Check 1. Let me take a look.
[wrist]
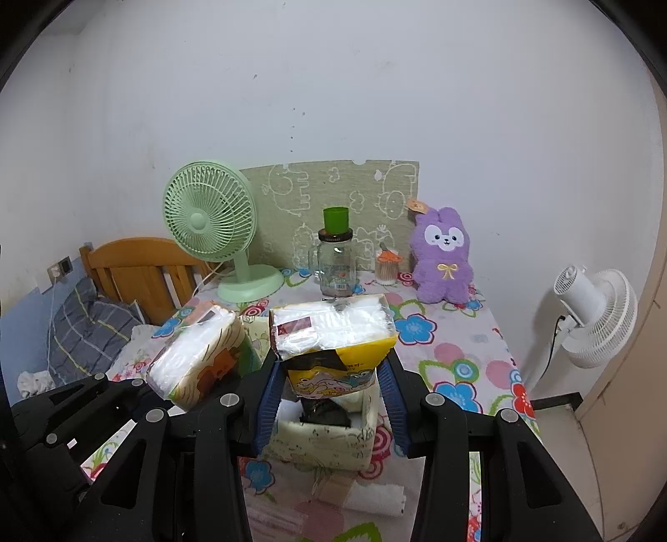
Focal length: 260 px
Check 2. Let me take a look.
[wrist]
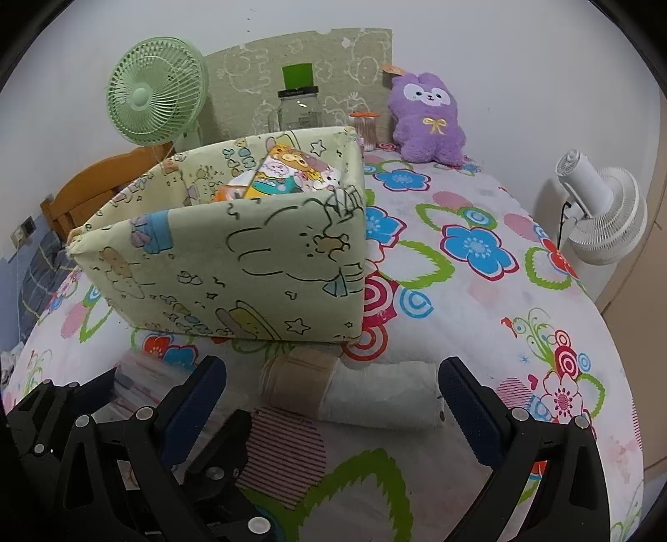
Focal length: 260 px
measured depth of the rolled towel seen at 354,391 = 4.6 inches
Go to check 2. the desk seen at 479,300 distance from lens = 6.7 inches
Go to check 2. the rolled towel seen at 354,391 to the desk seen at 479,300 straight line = 4.7 inches
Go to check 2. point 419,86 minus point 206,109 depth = -4.1 inches
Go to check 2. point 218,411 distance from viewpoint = 5.0 inches
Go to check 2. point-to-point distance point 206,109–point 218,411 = 25.3 inches
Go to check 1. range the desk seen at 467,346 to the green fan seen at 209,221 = 20.3 inches
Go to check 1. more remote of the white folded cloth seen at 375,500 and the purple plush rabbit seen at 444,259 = The purple plush rabbit
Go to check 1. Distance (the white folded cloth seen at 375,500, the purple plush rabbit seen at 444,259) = 17.7 inches
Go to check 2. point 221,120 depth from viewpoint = 19.0 inches
